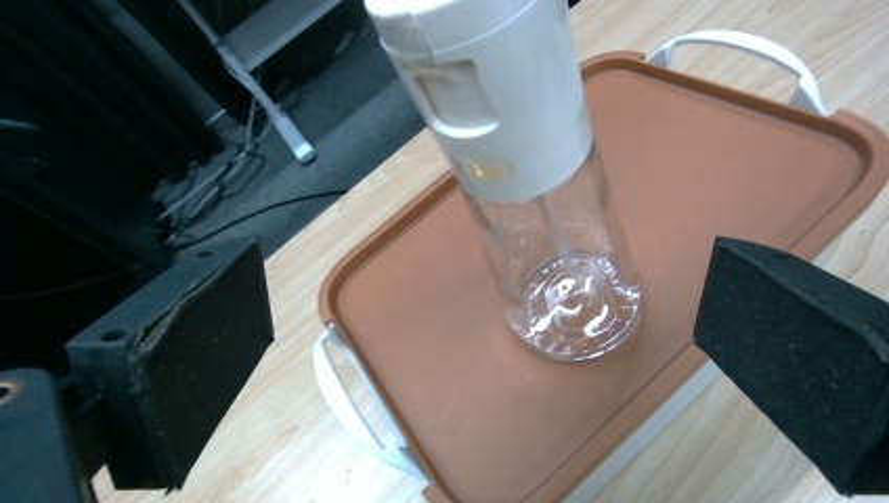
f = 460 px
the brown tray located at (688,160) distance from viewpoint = 242 mm.
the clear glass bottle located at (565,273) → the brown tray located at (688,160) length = 128 mm.
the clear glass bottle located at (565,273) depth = 166 mm.
